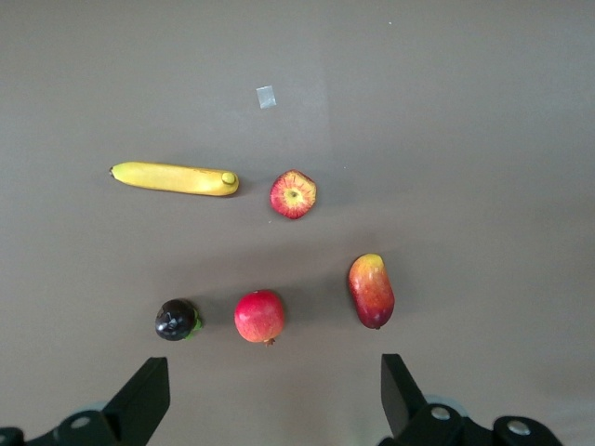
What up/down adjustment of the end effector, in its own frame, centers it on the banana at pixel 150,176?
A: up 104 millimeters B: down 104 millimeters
A

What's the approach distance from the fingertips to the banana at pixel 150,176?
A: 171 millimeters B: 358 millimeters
B

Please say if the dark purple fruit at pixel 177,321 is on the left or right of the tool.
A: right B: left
B

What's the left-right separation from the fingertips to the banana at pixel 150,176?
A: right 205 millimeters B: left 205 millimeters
B

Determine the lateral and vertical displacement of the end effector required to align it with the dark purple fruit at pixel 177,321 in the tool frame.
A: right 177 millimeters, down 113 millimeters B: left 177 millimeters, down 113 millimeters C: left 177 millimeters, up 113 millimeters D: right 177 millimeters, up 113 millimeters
B

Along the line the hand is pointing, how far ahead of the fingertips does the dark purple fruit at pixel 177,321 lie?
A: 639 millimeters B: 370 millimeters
B

